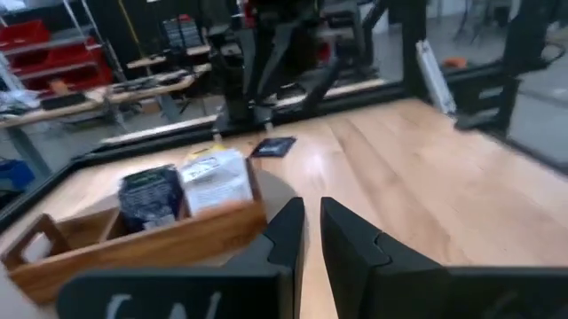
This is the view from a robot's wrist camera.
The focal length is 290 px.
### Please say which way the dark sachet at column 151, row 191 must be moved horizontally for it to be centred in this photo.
right

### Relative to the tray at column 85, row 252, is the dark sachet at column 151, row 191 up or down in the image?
up

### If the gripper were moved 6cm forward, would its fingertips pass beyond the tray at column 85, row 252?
no

